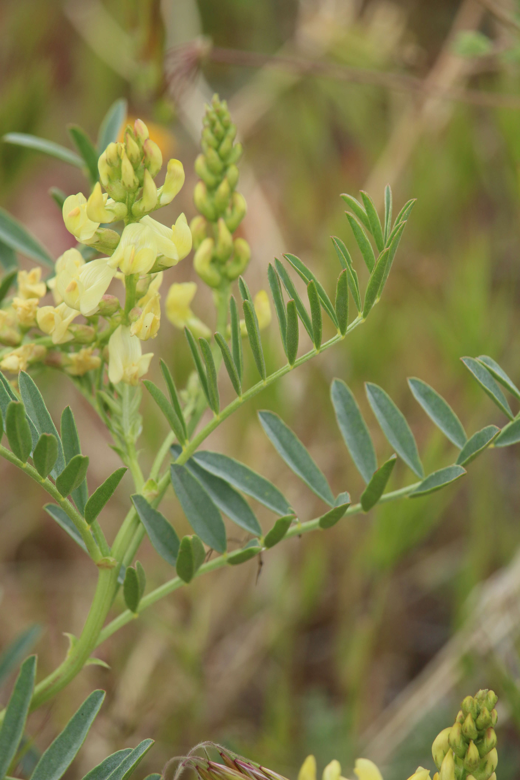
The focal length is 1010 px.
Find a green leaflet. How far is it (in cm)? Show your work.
Location: (71, 452)
Endpoints: (65, 407), (83, 513)
Size in pixels = sqrt((83 - 65)^2 + (513 - 407)^2) = 108 px
Real size: about 2.2 cm
Distance = focal length * real size / size in pixels = 1010 * 2.2 / 108 = 20.6 cm
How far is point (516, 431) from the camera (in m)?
0.219
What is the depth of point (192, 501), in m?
0.216
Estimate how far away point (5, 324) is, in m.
0.226
